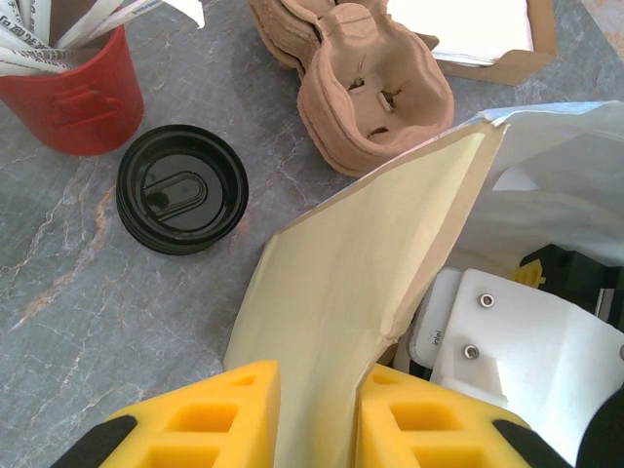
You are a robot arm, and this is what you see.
Input: If the robot collected items in top-down order as shown in the photo, which of the red cup or the black lid would be collected earlier?
Output: the red cup
Input: To slide the red cup toward the black lid, which way should I push it, left or right, from the camera's view?
Output: right
Input: To crop away whatever lies beyond the black lid, on the side opposite the red cup, which edge of the image would you trim, left or right?
Output: right
